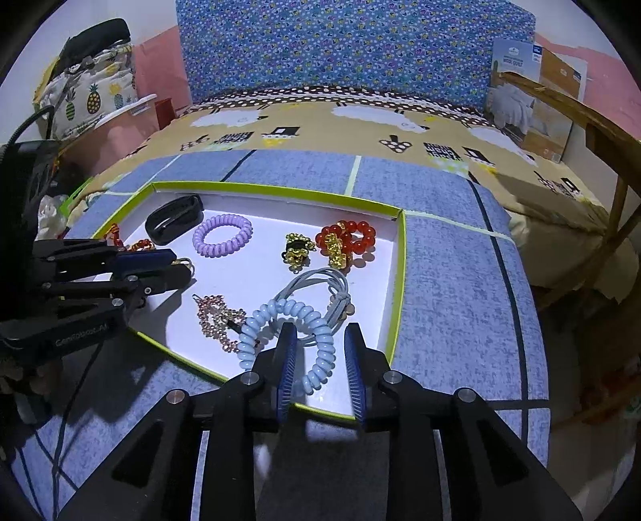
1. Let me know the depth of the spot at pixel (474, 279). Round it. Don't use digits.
Seventeen centimetres.
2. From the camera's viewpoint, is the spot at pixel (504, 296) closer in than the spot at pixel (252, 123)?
Yep.
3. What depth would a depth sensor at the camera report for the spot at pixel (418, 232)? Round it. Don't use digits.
Twenty-one centimetres.
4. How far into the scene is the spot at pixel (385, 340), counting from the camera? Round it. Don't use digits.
Twelve centimetres.
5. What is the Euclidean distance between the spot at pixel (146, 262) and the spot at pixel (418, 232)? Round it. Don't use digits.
Twenty-three centimetres.
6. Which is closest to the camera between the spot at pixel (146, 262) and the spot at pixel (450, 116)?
The spot at pixel (146, 262).
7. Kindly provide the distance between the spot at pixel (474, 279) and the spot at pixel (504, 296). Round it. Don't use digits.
Three centimetres.
